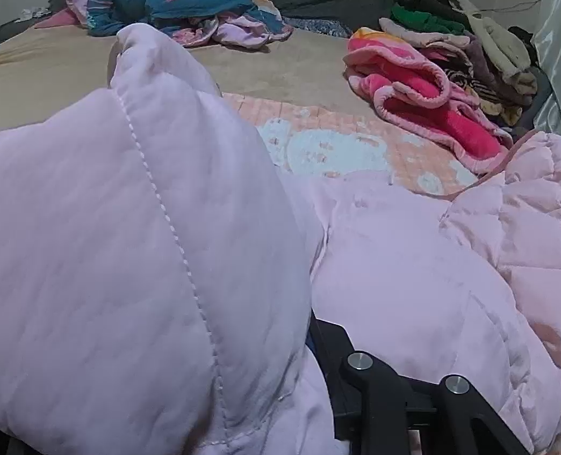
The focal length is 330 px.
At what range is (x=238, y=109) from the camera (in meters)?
0.59

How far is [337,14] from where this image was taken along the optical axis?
165.3 cm

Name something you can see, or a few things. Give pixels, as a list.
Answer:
- large pale pink quilted jacket (428, 285)

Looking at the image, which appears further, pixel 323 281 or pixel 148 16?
pixel 148 16

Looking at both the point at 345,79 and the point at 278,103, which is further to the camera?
the point at 345,79

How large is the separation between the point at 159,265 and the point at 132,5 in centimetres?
132.0

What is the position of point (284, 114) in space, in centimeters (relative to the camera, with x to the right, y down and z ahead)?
(1.1, -21.5, 60.6)

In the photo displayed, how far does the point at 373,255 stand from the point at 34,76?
0.94m

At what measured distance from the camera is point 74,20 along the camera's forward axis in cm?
114.5

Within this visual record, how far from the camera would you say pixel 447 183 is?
22.15 inches

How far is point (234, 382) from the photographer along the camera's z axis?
6.1 centimetres

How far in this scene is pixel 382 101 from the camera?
72.1 cm

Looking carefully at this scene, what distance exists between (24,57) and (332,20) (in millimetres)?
1629

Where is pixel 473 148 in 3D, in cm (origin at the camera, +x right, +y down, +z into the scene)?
(44.5, -17.3, 64.7)

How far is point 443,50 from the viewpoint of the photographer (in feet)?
4.52

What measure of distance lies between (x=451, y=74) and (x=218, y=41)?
1.17 metres

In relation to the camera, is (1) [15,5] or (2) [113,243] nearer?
(2) [113,243]

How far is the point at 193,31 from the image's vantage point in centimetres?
92.6
